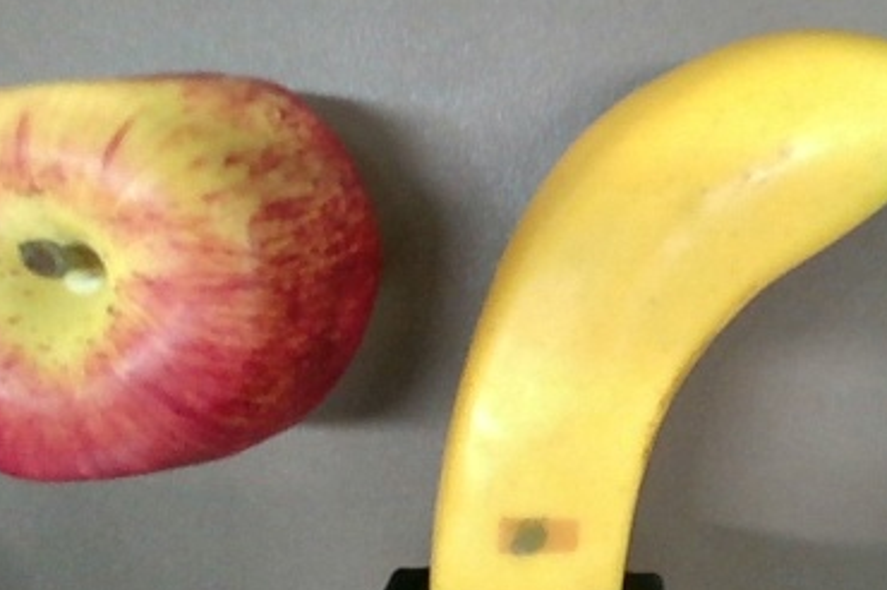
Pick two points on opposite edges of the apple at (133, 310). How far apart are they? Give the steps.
Physical span ≈ 5.7 cm
Edges: (116, 81), (146, 471)
Span in pixels = √((146 − 116)² + (471 − 81)²) = 391 px
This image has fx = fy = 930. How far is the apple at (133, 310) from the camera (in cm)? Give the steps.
Distance = focal length × physical span ÷ span in pixels = 930 × 5.7 ÷ 391 = 13.6 cm
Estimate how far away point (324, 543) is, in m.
0.200
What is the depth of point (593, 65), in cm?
18.0
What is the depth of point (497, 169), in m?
0.185
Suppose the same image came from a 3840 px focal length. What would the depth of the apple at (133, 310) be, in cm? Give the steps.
Distance = focal length × physical span ÷ span in pixels = 3840 × 5.7 ÷ 391 = 56.0 cm
